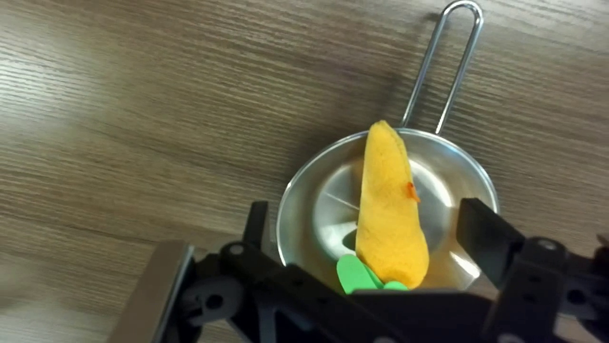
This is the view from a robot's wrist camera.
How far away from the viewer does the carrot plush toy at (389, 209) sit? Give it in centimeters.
Somewhere near 20.2 centimeters.
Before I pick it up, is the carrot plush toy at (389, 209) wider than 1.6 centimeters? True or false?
true
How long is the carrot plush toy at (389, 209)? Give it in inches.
My estimate is 3.7 inches.
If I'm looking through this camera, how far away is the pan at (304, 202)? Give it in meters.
It's roughly 0.234 meters from the lens.
